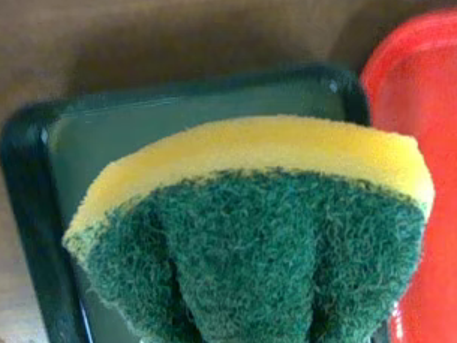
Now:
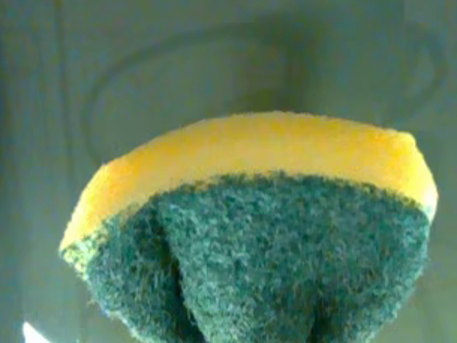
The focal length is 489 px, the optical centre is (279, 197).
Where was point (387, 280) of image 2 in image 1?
moved
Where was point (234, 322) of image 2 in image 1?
moved
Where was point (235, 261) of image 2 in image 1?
moved
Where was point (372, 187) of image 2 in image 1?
moved
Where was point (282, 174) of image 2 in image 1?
moved
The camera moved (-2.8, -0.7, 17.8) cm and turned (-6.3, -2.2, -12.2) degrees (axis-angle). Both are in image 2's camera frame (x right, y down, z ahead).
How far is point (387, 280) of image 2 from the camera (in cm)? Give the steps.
Match in image 1: it moved, so can't triangulate
Estimated depth ≈ 7.7 cm
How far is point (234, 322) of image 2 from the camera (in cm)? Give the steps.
Match in image 1: it moved, so can't triangulate
Estimated depth ≈ 7.6 cm
